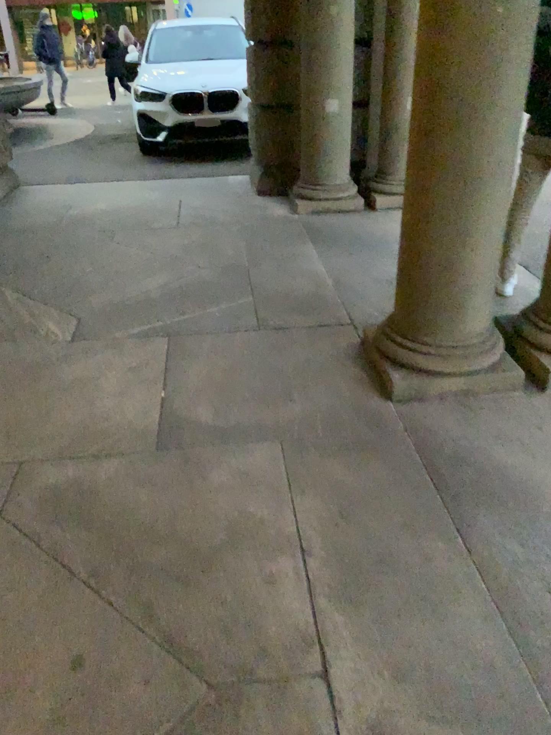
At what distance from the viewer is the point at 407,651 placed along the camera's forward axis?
1583mm

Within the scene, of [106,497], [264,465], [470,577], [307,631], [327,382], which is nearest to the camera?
[307,631]

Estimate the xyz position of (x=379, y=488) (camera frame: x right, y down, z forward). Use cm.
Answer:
(37, 45, 214)

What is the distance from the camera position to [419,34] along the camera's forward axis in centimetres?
218

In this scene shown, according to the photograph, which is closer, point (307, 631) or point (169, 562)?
point (307, 631)

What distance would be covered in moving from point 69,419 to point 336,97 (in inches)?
144

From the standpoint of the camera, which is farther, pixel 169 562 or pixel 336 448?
pixel 336 448

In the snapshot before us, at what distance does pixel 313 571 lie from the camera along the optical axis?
182 centimetres

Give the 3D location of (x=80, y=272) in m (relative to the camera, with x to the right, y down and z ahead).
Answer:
(-1.29, -0.58, 4.05)

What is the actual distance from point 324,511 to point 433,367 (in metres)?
0.92

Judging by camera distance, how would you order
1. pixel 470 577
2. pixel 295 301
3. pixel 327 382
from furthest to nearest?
pixel 295 301, pixel 327 382, pixel 470 577

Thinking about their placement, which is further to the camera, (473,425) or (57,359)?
(57,359)

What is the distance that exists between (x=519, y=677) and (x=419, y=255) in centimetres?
156

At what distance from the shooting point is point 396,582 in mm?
1777

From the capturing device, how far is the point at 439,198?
2359 mm

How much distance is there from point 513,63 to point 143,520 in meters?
1.99

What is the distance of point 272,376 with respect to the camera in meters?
2.83

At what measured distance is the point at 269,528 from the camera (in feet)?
6.49

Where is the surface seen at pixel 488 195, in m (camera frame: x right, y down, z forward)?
(0.81, -0.62, 2.31)

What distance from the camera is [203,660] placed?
1572 mm

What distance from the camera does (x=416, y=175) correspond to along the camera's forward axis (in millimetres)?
2367

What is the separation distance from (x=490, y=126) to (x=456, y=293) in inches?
25.8

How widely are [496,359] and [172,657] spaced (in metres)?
1.87
